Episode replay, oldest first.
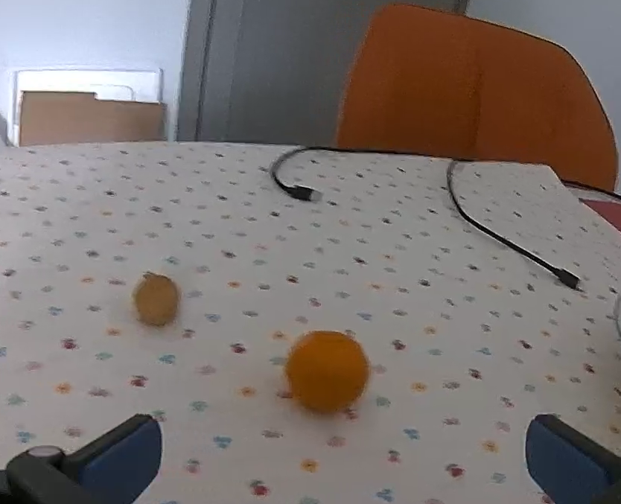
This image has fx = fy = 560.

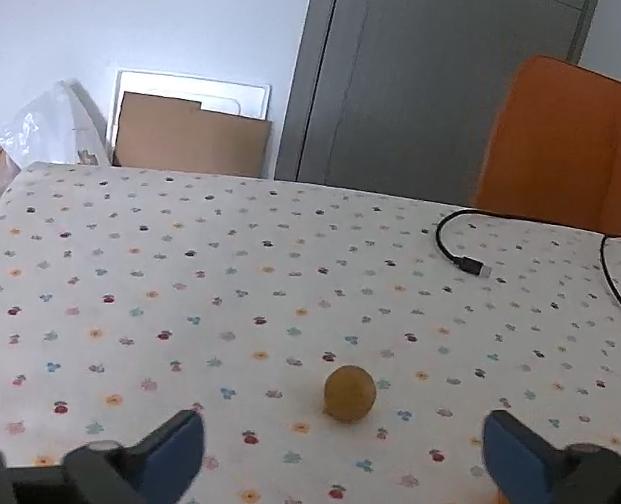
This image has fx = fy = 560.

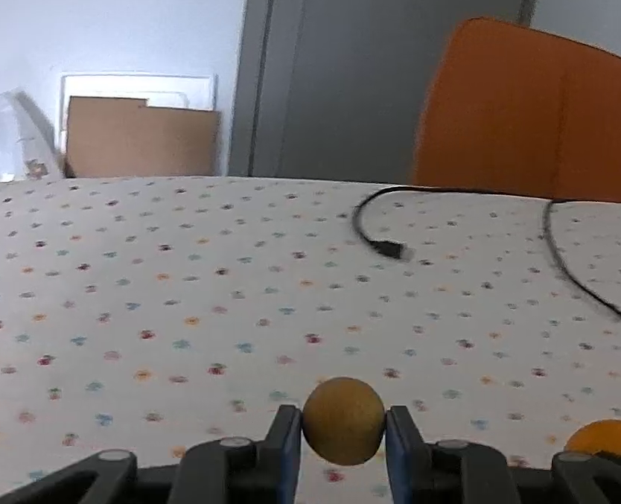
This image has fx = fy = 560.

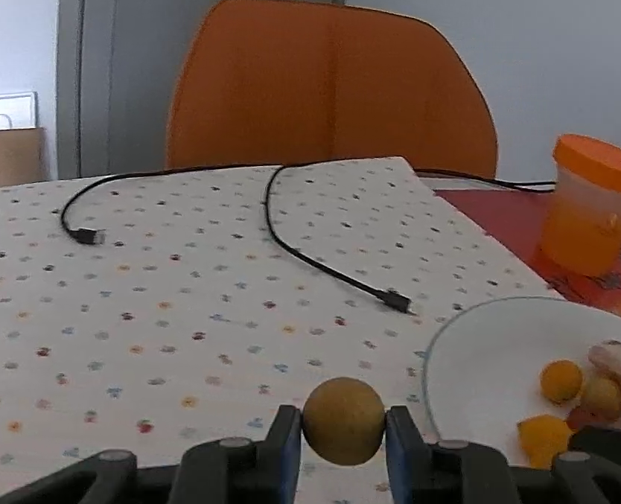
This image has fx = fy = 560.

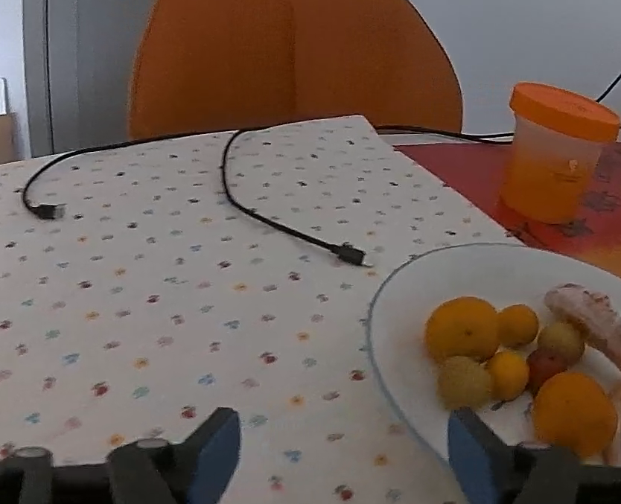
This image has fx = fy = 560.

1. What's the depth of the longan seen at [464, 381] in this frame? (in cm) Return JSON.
{"answer_cm": 23.9}
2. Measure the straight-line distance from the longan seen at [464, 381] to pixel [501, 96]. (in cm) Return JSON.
{"answer_cm": 93.4}
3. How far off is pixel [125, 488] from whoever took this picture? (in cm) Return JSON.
{"answer_cm": 8.0}
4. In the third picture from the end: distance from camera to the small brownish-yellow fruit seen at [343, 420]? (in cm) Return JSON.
{"answer_cm": 13.6}
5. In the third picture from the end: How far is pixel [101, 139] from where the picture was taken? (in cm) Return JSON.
{"answer_cm": 147.0}
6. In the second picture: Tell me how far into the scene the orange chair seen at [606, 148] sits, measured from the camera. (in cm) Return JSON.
{"answer_cm": 70.0}
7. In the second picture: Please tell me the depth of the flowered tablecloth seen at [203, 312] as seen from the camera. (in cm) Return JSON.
{"answer_cm": 30.4}
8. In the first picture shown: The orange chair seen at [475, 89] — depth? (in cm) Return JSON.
{"answer_cm": 77.5}
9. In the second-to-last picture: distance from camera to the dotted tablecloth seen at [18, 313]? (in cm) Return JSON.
{"answer_cm": 29.4}
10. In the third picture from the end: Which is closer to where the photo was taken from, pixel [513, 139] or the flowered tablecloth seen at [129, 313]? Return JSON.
{"answer": "flowered tablecloth seen at [129, 313]"}
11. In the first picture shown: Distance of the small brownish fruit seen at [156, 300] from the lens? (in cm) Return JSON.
{"answer_cm": 27.8}
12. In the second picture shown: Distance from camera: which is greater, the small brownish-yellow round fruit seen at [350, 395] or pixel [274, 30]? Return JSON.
{"answer": "pixel [274, 30]"}
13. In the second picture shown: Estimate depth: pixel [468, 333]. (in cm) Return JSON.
{"answer_cm": 33.0}
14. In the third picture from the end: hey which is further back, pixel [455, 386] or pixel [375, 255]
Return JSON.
{"answer": "pixel [375, 255]"}
